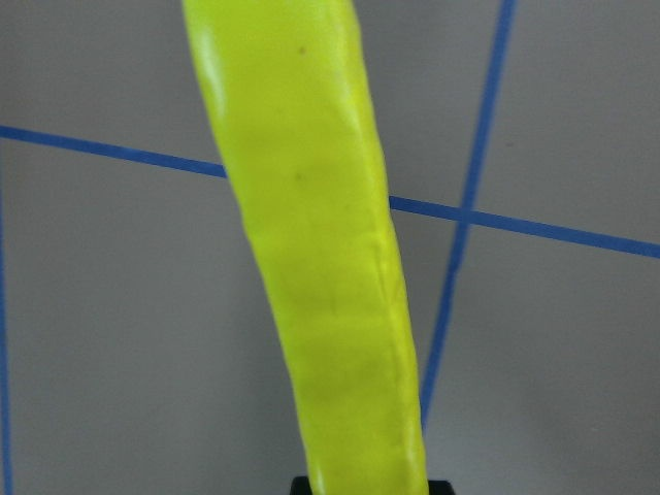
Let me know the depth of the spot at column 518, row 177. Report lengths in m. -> 0.352 metres
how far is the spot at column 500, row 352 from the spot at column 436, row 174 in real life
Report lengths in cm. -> 15.4 centimetres
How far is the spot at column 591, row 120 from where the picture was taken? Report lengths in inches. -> 13.3 inches
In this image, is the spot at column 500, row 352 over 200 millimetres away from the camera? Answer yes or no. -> yes
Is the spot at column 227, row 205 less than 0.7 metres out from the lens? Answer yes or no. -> yes
